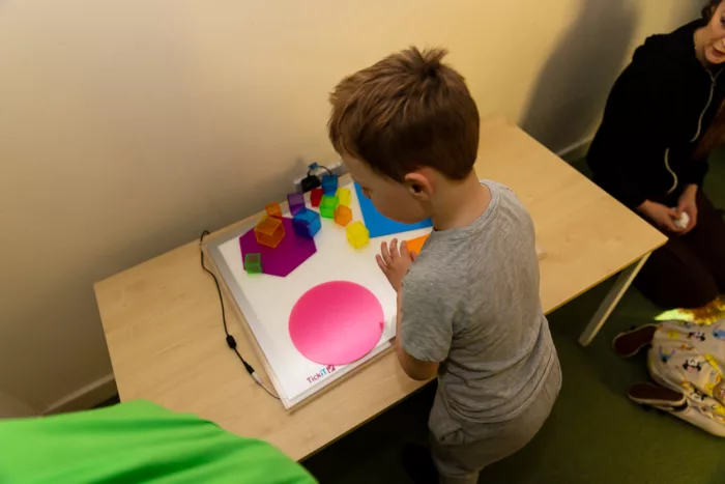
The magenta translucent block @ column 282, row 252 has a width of 0.5ft.
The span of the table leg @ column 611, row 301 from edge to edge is 0.1ft.
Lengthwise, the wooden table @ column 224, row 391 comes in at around 3.7ft.
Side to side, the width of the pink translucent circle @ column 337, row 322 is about 0.6ft.
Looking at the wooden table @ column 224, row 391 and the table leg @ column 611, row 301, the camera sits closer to the wooden table.
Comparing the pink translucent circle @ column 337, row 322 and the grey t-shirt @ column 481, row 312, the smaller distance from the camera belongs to the grey t-shirt.
